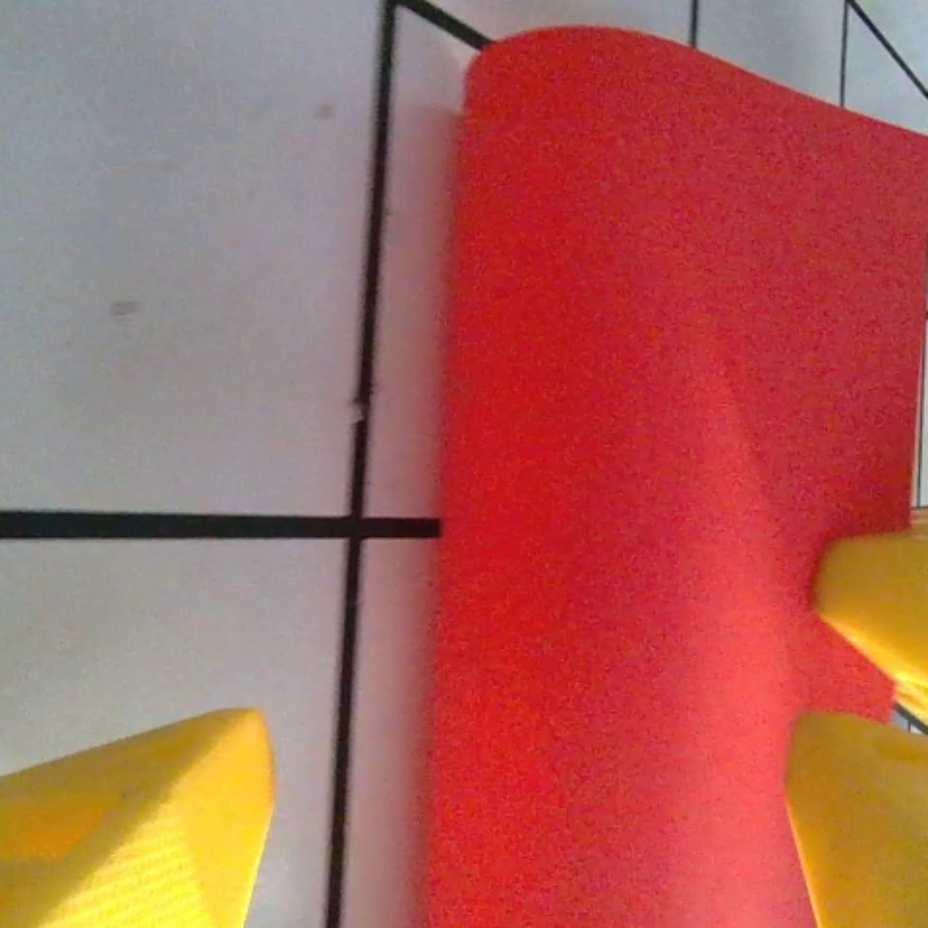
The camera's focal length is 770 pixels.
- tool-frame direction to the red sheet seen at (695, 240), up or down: up
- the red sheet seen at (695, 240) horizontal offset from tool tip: right 30 mm
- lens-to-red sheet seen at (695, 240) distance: 137 mm
